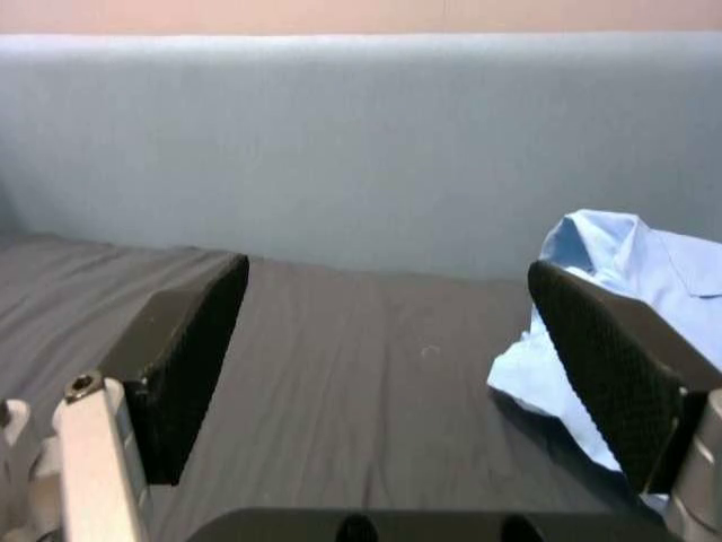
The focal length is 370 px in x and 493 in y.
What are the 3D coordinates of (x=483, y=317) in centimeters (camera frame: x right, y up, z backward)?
(21.0, -5.6, -61.5)

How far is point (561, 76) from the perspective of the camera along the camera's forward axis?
27.09 inches

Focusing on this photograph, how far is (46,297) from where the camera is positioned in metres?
0.642

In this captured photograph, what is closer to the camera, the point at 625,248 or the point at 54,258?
the point at 625,248

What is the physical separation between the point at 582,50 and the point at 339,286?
55.8 centimetres

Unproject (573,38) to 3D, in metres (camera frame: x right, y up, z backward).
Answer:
(0.404, 0.328, -0.684)

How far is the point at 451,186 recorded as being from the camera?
0.778m

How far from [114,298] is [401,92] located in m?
0.607

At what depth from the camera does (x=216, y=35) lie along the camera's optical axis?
0.818 meters

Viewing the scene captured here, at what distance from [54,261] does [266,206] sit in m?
0.448

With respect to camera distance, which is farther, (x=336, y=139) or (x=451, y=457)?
(x=336, y=139)

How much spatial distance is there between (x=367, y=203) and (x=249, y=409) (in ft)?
1.520

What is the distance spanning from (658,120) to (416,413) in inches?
25.06

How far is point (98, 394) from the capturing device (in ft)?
0.242

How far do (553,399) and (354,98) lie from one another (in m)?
0.565

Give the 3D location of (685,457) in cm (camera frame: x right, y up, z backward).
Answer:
(6.9, -2.9, -7.7)

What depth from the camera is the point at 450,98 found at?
0.731m

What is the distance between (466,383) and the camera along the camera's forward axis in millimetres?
494

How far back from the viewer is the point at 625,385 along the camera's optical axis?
0.288 feet

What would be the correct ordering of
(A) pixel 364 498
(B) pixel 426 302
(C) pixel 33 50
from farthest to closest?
(C) pixel 33 50 → (B) pixel 426 302 → (A) pixel 364 498

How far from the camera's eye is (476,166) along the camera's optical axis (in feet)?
2.488

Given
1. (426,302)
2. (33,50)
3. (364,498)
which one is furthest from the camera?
(33,50)
